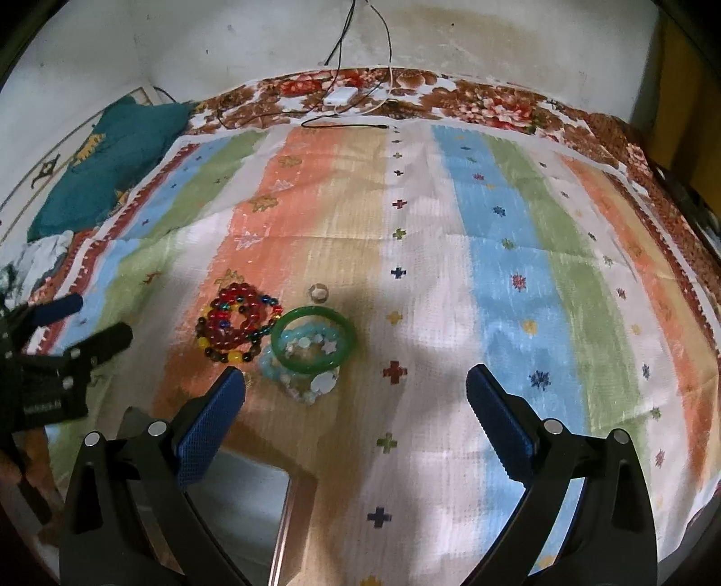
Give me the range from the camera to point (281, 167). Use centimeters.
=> 44.5 centimeters
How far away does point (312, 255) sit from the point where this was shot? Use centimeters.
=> 31.4 centimeters
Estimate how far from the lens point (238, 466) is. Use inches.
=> 4.9 inches
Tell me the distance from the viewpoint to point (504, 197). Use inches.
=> 14.2 inches
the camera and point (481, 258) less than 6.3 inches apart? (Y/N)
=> N
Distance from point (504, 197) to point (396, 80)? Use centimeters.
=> 61.0 centimeters
